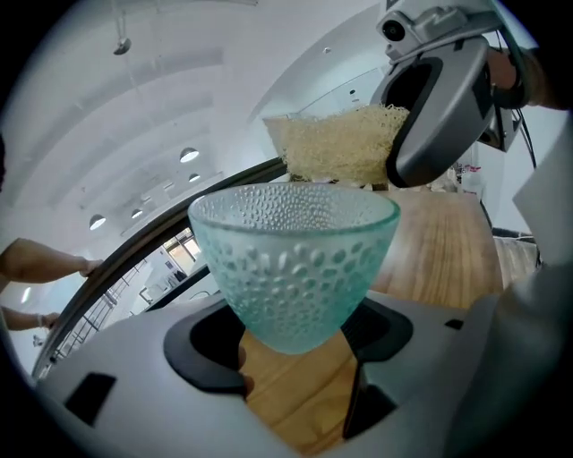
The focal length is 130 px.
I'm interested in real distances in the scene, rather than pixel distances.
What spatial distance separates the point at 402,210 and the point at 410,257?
22.3cm

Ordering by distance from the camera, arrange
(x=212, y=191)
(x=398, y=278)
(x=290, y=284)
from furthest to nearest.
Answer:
(x=212, y=191)
(x=398, y=278)
(x=290, y=284)

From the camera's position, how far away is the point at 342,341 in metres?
0.162

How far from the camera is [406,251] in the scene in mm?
247

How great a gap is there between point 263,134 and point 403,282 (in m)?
3.783

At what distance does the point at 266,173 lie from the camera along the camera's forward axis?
0.502 metres

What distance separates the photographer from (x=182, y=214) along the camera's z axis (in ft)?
1.153

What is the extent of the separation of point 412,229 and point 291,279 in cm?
41.5

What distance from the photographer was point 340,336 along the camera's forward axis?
16.9cm

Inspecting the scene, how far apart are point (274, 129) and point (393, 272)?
406.9cm

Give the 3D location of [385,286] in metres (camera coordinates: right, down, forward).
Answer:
(0.181, 0.113, 0.207)

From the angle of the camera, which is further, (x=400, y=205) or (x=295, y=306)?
(x=400, y=205)

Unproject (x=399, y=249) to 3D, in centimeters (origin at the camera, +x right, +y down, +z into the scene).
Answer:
(26.3, 5.5, 26.3)

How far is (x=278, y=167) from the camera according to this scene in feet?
1.746

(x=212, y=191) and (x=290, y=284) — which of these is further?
(x=212, y=191)

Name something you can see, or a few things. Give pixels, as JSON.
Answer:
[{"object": "pale green dimpled glass cup", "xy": [295, 260]}]

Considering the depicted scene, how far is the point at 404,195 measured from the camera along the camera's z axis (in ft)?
1.466

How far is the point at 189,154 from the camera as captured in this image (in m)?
2.775
